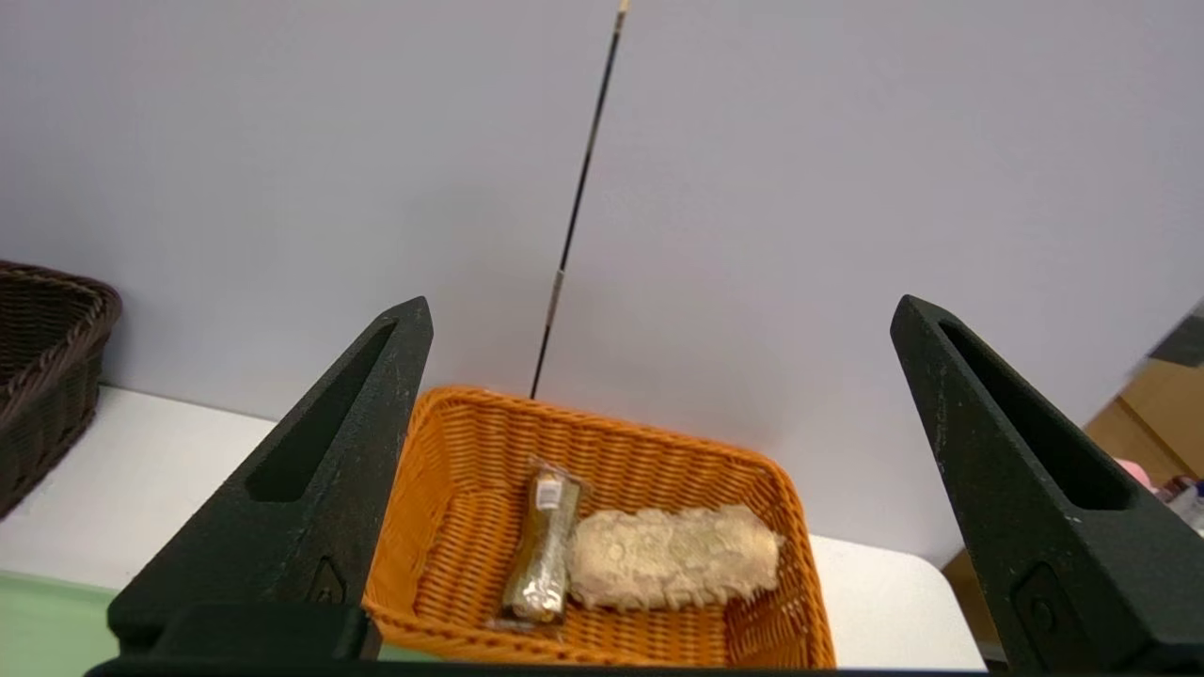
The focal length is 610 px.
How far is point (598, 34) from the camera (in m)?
0.32
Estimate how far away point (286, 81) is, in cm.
34.7
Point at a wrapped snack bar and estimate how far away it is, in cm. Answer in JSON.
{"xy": [545, 545], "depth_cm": 41.5}
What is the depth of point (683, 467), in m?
0.48
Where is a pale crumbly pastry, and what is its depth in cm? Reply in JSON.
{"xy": [673, 555], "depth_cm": 42.2}
